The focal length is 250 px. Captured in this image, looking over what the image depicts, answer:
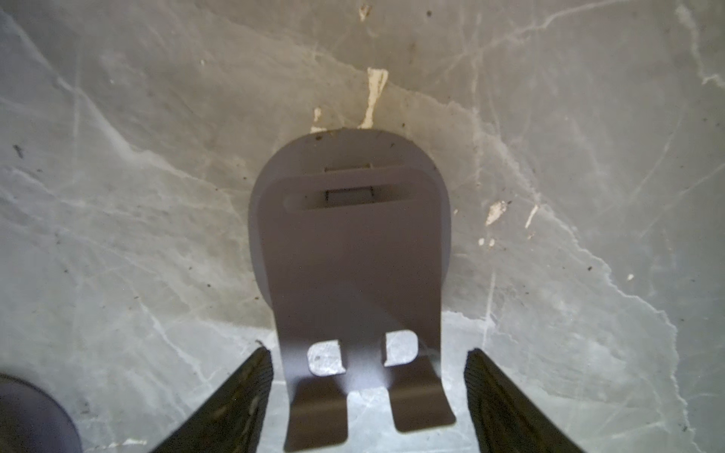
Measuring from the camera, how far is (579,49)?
0.098 m

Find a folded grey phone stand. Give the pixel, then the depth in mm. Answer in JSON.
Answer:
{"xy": [349, 250], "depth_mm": 82}

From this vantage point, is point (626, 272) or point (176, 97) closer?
point (176, 97)

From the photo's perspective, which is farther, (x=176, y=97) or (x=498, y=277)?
(x=498, y=277)

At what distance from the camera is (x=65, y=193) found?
0.303 feet

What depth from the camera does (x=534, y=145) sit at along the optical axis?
0.339ft

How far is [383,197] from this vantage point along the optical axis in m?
0.081

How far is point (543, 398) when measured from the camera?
12.4 cm

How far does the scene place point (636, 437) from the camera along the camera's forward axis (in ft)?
0.438

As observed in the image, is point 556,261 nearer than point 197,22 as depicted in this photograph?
No

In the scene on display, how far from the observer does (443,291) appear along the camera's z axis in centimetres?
11.1

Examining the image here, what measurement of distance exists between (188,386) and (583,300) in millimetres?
180

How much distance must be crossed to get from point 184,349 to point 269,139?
0.089 metres

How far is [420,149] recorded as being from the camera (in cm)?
9.9

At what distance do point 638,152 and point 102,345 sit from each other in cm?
23.5

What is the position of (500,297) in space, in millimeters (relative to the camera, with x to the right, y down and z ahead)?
(61, 33, 113)

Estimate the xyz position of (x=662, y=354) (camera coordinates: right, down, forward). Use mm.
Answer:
(149, 63, 126)

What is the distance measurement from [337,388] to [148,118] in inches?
4.47
